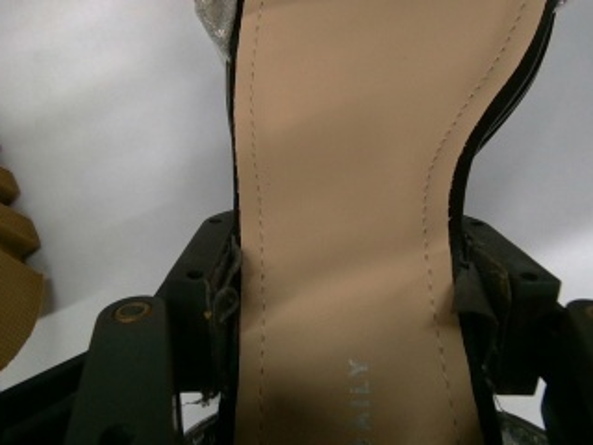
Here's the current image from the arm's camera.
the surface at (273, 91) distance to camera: 81 mm
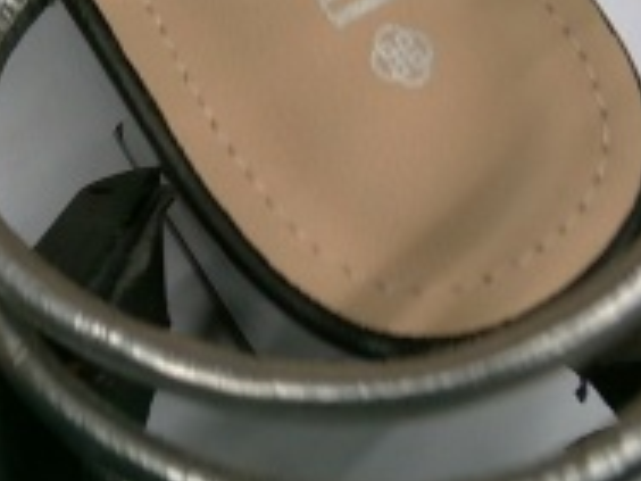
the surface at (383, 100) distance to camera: 92 mm
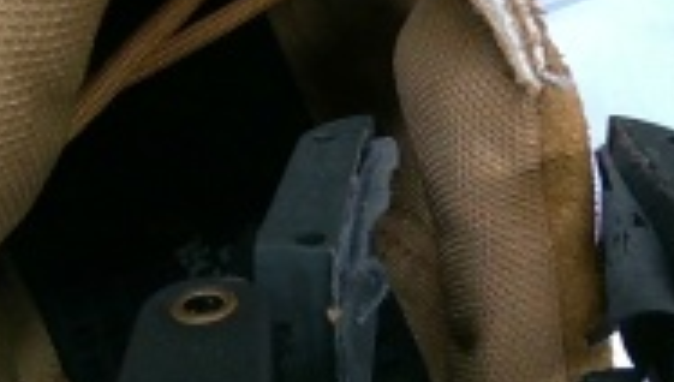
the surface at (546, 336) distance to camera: 83 mm
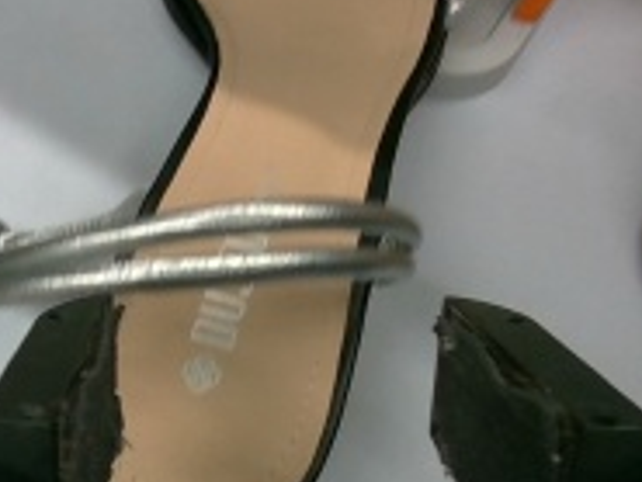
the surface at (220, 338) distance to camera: 164 mm
